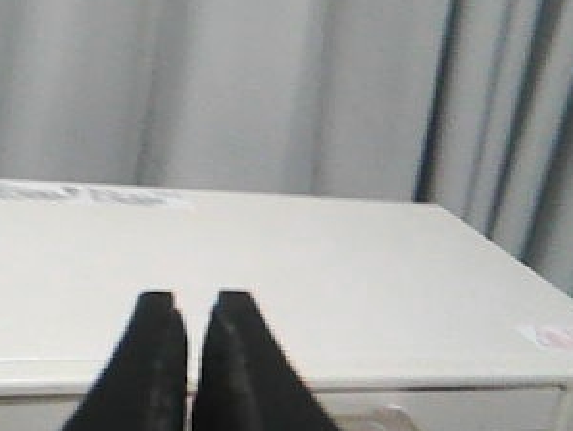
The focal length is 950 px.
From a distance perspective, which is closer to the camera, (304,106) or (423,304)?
(423,304)

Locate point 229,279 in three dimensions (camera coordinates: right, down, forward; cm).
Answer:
(-2.6, 2.9, 44.2)

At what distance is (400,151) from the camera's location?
2.506 feet

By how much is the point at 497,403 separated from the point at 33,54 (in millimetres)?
356

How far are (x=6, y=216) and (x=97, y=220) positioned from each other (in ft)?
0.148

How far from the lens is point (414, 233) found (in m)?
0.555

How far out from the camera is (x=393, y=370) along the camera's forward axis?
15.56 inches

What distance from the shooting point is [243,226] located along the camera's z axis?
510 mm

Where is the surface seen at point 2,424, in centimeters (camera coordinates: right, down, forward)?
(-9.9, 7.2, 33.7)

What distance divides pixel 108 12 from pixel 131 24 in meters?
0.022

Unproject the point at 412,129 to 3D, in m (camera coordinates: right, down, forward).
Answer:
(0.099, -0.068, 0.759)

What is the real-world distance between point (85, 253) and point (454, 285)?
18.5 centimetres

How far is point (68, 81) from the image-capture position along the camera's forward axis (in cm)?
60.5

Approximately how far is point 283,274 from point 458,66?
352 millimetres

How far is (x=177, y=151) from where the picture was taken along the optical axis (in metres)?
0.667

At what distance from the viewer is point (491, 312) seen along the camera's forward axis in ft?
1.545

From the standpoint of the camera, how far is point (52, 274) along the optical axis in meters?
0.411

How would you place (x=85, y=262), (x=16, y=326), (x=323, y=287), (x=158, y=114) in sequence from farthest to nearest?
(x=158, y=114) > (x=323, y=287) > (x=85, y=262) > (x=16, y=326)

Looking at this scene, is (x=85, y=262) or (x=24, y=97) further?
(x=24, y=97)

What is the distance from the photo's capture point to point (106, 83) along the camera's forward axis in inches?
24.81

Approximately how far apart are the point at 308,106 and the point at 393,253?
19.1cm

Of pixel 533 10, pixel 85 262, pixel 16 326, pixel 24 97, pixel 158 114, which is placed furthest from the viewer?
pixel 533 10

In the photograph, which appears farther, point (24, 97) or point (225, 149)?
point (225, 149)
